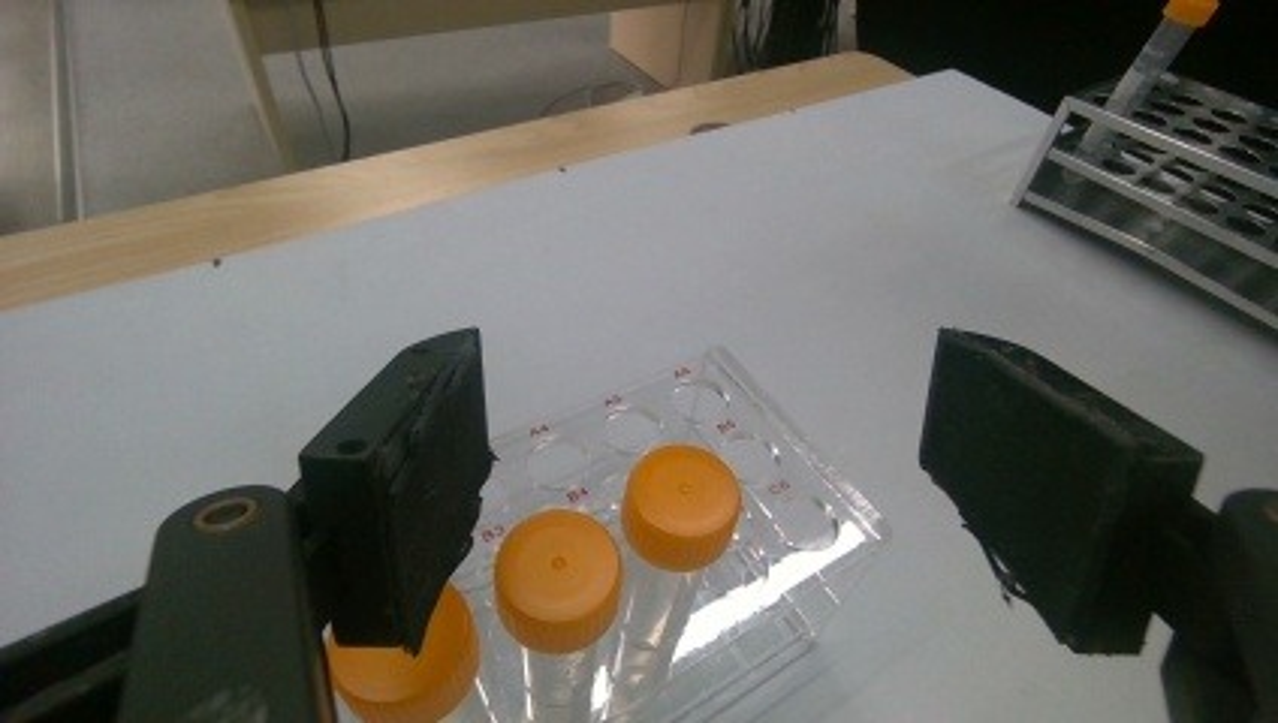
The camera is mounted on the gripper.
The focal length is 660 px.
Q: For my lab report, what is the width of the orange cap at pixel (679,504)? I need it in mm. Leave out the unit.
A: 19
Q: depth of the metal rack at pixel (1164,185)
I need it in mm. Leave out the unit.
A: 370
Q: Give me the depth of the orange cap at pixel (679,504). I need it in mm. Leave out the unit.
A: 115
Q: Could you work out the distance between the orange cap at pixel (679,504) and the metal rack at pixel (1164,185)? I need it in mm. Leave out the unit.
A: 409
